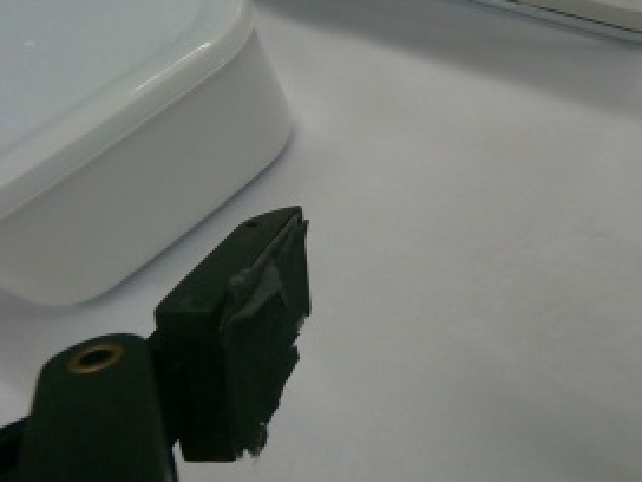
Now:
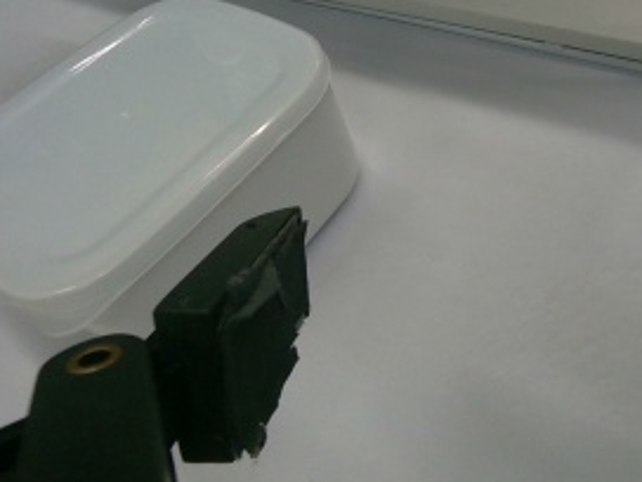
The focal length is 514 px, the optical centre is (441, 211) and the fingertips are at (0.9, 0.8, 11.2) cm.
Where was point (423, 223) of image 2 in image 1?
[363, 186]
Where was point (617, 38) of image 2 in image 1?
[592, 1]
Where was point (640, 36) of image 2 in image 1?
[617, 0]
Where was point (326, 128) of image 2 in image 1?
[253, 78]
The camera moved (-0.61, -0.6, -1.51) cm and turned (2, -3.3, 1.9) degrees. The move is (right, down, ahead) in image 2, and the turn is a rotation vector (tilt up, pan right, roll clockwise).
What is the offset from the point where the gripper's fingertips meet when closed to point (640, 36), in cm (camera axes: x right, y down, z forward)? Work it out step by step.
Same point in image 1: (617, 0)
Lens distortion: small
Without the rotation = (617, 0) rotated by (-2, 3.3, -1.9) degrees = (641, 10)
Shift in y = 10 - 36 = -26 px
Pixels from centre = 10 - 211 = -201 px
Depth = (focal length * move down - pixels from centre * move ahead) / shift = (514 * (-0.6) - (-201) * (-1.51)) / (-26) = (-308.4 - 303.51) / (-26) = -611.91 / (-26) = 23.5 cm
Right of the camera = (x - centre x) * depth / focal length = (640 - 441) * 23.5 / 514 = 9.1 cm
Down from the camera = (y - centre y) * depth / focal length = (36 - 211) * 23.5 / 514 = -8.0 cm
From the fingertips = (right, down, depth) - fingertips = (9.1, -8.0, 23.5) - (0.9, 0.8, 11.2) = (8.2, -8.8, 12.3) cm
Is that point where the fingertips would close? no
